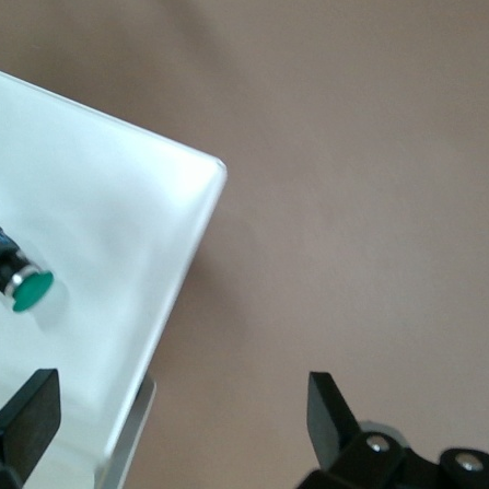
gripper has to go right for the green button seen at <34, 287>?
no
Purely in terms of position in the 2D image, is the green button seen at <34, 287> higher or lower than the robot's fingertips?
higher
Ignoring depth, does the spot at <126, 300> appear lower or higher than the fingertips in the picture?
higher
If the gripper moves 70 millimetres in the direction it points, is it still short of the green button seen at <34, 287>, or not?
yes
